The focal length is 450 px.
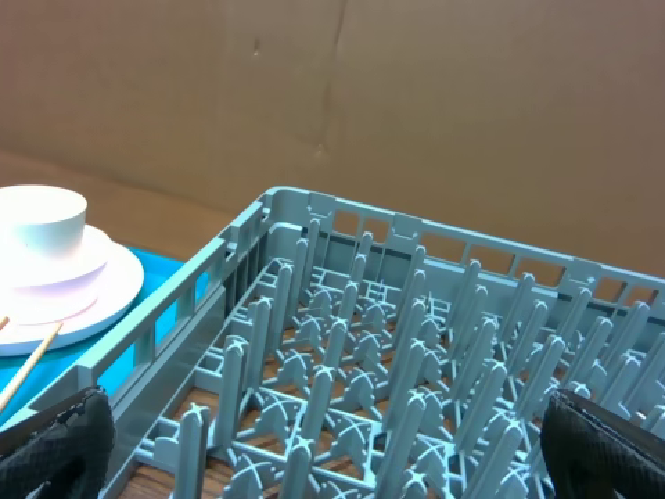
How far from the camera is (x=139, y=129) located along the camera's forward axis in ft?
2.13

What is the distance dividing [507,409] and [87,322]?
0.34 meters

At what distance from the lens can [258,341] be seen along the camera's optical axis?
1.088 ft

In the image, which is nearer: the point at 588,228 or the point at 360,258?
the point at 360,258

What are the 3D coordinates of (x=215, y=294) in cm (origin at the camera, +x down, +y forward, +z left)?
(3.5, 35.0, 9.1)

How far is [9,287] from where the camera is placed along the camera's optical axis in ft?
1.05

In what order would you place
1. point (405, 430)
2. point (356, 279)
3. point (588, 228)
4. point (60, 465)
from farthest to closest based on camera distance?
point (588, 228), point (356, 279), point (405, 430), point (60, 465)

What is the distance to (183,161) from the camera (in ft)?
2.14

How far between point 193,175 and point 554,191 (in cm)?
48.6

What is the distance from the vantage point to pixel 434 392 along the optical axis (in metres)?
0.36

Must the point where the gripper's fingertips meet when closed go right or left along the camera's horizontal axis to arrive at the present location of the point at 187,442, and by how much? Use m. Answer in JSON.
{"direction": "left", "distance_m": 0.068}

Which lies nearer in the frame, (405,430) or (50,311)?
(405,430)

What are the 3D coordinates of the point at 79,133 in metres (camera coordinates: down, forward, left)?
(-0.177, 0.679, 0.388)

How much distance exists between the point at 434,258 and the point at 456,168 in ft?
0.46

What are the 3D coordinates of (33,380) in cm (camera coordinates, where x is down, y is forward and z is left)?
(9.3, 31.3, 21.1)

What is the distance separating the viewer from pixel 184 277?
0.940 ft

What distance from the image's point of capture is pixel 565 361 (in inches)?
16.57

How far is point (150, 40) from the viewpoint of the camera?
0.60 meters

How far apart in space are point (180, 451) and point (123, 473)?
0.07 metres

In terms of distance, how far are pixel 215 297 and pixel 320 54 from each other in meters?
0.35

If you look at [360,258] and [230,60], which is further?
[230,60]

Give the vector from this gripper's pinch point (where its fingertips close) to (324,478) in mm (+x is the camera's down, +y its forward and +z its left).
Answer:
(103, 175, 3)

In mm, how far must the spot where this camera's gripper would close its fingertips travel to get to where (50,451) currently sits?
50

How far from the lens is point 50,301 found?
1.100ft

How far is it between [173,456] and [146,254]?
0.26 metres

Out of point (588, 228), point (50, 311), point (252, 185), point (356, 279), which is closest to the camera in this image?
point (50, 311)

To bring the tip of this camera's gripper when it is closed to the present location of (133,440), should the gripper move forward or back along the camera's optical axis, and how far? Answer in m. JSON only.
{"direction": "forward", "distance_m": 0.166}
